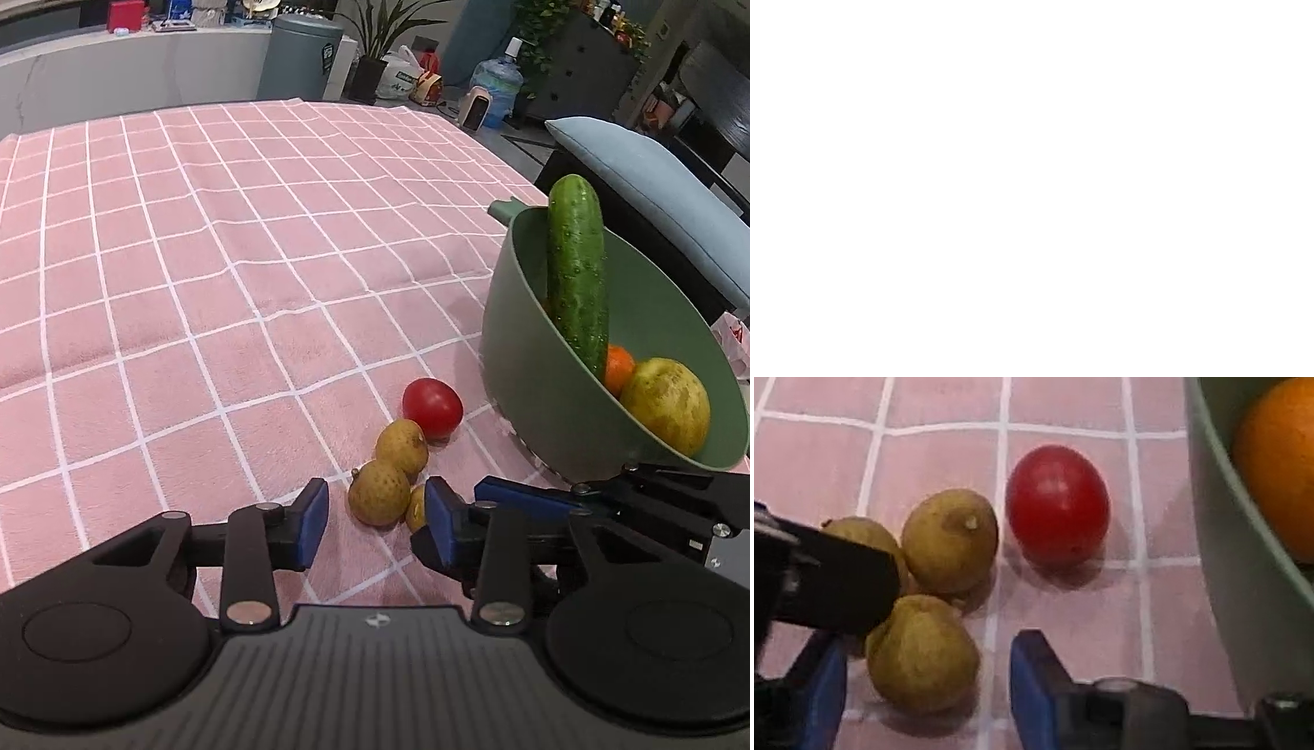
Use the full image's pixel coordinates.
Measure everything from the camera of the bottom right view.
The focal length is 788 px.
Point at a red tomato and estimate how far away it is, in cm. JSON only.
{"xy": [1059, 506], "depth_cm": 18.8}
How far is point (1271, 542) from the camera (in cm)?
10.3
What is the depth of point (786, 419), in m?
0.245
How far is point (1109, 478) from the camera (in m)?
0.221
